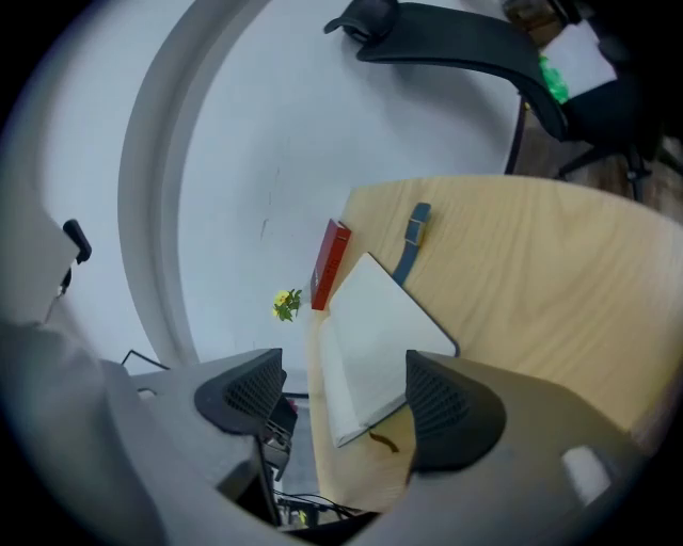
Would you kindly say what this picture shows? It is a wide-angle view from a gripper over a wooden table that holds an open blank notebook and a few other items.
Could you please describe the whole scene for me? A gripper with two dark, ridged fingertips reaches towards a light wooden table set against a pale wall. An open notebook with blank pages lies on the table, near a dark strap with a buckle and a red box-like object. A black office chair stands beyond the table, and a small yellow flower with green leaves shows against the wall.
At what distance from the camera does the notebook at <374, 341> appear? Use a full sentence. The notebook at <374, 341> appears at a camera distance of 171 mm.
Where along the depth axis is the surface at <430, 346>, counting from the camera? Use a full sentence. From the viewpoint of this photo, the surface at <430, 346> is 110 mm away.
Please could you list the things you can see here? I can see a gripper, a wooden table, an open notebook, a dark buckled strap, a red box-like object, a yellow flower with green leaves, a black chair and some cables.
Where along the depth axis is the surface at <384, 349>, counting from the camera? Tell me briefly. The depth at the surface at <384, 349> is 152 mm.
